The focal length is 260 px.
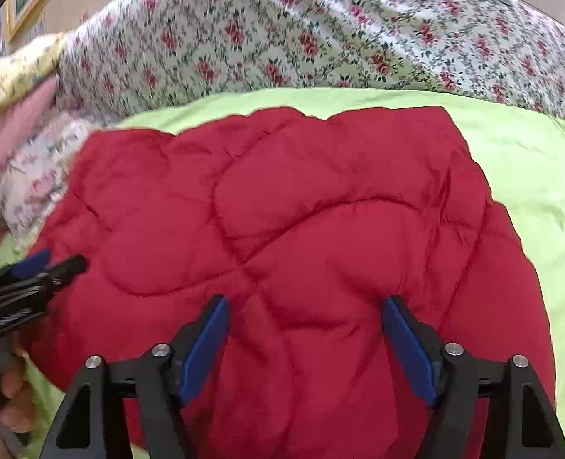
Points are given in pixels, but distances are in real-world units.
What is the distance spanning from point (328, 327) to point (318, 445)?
2.03 inches

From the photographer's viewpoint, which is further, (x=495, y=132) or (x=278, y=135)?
(x=495, y=132)

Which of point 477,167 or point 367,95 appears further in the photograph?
point 367,95

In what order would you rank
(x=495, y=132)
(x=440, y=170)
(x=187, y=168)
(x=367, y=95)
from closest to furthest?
(x=440, y=170)
(x=187, y=168)
(x=495, y=132)
(x=367, y=95)

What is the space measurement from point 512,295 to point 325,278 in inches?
3.93

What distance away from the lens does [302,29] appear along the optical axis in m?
0.367

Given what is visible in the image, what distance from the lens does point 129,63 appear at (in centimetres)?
42.9

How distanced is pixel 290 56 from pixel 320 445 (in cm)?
54.9

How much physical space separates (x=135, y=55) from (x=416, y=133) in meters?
0.606

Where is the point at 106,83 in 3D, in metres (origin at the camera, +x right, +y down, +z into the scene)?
(-0.467, -0.373, 0.464)

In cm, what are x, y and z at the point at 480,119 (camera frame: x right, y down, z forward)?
(36.2, -20.8, 33.5)

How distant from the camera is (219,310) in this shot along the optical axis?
9.8 cm

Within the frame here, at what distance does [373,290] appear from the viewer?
10.8 cm

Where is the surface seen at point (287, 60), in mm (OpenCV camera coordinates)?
(4, -334, 428)

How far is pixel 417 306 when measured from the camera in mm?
101

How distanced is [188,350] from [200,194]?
114 millimetres

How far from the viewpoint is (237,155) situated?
0.643ft

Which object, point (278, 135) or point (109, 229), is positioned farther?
point (278, 135)

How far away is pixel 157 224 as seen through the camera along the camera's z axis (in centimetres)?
14.9

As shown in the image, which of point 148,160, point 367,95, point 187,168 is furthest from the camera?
point 367,95

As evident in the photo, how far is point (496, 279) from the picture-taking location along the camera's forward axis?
0.095 m

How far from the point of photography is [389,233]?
0.125 m

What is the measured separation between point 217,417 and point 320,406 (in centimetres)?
4.3
